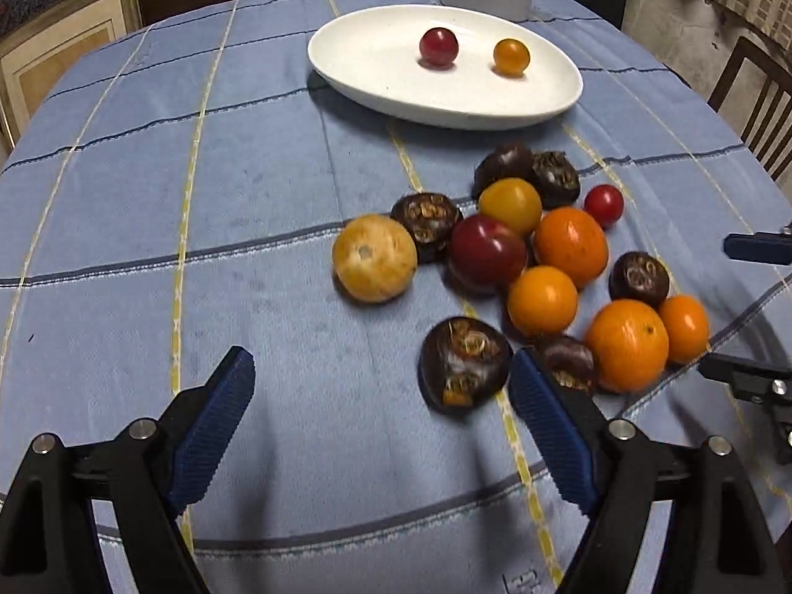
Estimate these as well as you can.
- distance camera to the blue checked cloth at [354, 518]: 5 inches.
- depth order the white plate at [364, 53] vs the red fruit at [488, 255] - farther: The white plate.
